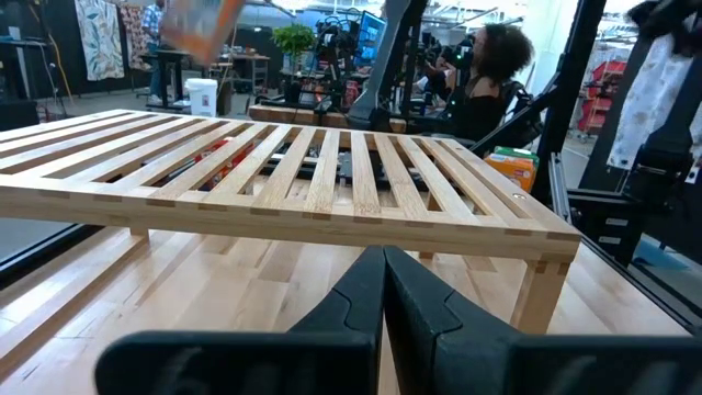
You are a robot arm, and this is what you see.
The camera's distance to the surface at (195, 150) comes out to 27 centimeters.
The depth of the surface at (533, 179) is 71 centimeters.
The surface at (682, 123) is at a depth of 63 centimeters.
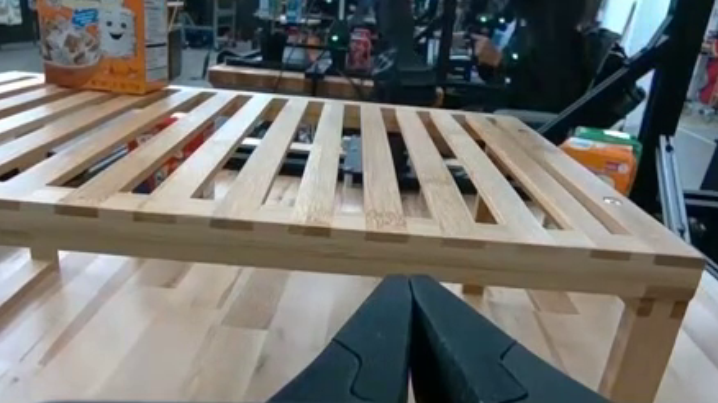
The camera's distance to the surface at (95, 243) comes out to 19 centimeters.
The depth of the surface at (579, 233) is 20 centimeters.
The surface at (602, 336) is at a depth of 44 centimeters.
